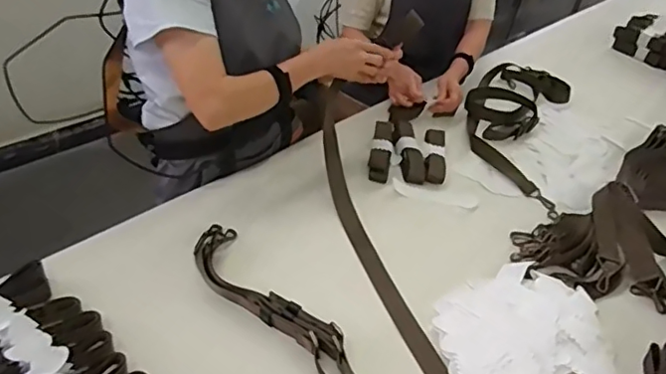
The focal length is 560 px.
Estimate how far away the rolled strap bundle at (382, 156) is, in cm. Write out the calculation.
Edges: (387, 121), (375, 182)
True size ≈ 13.0 cm
Size in pixels = √((387 - 375)² + (182 - 121)²) = 62 px
Distance from the camera = focal length · true size / size in pixels = 560 · 13.0 / 62 = 117.4 cm
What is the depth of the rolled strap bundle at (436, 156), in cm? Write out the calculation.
Edges: (435, 129), (435, 184)
True size ≈ 11.7 cm
Size in pixels = 184 - 129 = 55 px
Distance from the camera = focal length · true size / size in pixels = 560 · 11.7 / 55 = 119.1 cm
